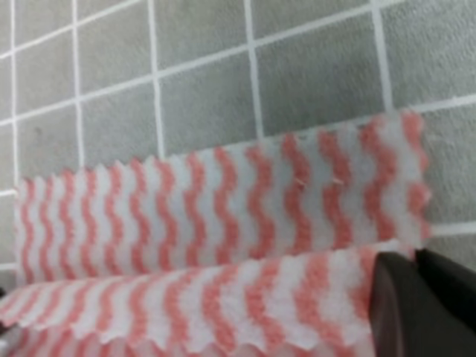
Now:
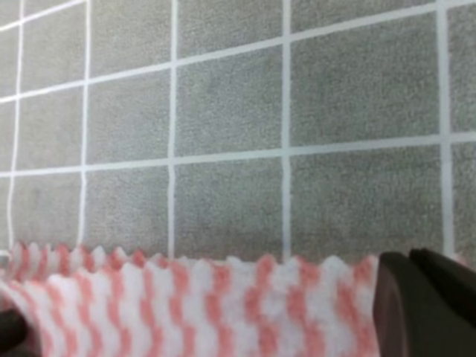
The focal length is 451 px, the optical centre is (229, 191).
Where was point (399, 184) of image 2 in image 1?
[345, 49]
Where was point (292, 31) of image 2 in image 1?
out of view
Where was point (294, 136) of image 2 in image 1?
[257, 30]
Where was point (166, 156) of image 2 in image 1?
[150, 72]
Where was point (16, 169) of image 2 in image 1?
[17, 114]
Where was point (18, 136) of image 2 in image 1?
[17, 85]
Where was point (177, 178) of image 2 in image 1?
[161, 89]
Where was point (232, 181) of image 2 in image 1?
[209, 81]
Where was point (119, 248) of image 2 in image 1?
[117, 161]
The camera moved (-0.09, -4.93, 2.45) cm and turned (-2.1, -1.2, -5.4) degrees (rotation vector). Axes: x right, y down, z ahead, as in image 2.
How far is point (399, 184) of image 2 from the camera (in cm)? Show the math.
Match in image 1: (345, 49)
Lens distortion: small
Without the rotation = (345, 49) rotated by (2.1, 1.2, 5.4) degrees = (370, 42)
Shift in y = 42 − 184 = -142 px
Pixels from centre = 42 − 191 = -149 px
Depth = (focal length × move down − pixels from centre × move ahead) / shift = (451 × (-4.93) − (-149) × 2.45) / (-142) = (-2223.43 − (-365.05)) / (-142) = -1858.38 / (-142) = 13.1 cm
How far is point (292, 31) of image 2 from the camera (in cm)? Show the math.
Match in image 1: out of view, so can't triangulate
Depth by eye ≈ 15.5 cm
